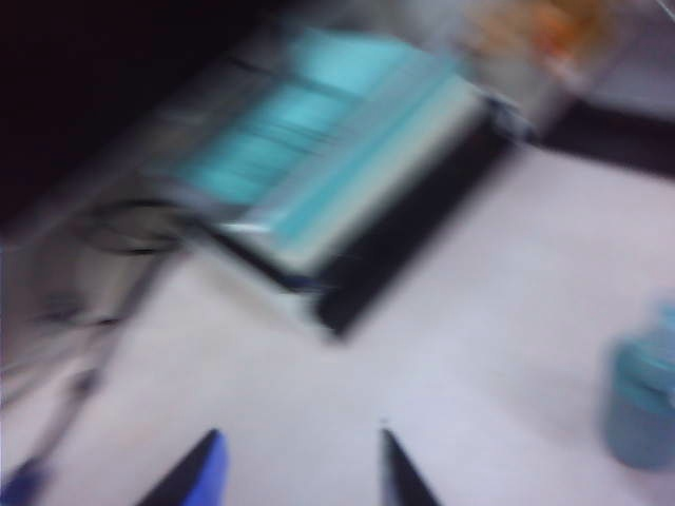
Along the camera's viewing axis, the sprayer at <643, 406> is 0.222 meters out.
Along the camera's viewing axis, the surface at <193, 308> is 0.464 meters out.
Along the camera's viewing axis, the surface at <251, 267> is 0.408 meters out.
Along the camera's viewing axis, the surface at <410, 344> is 0.371 meters out.
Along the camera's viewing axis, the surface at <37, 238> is 0.440 meters out.
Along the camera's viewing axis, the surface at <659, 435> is 0.233 meters out.
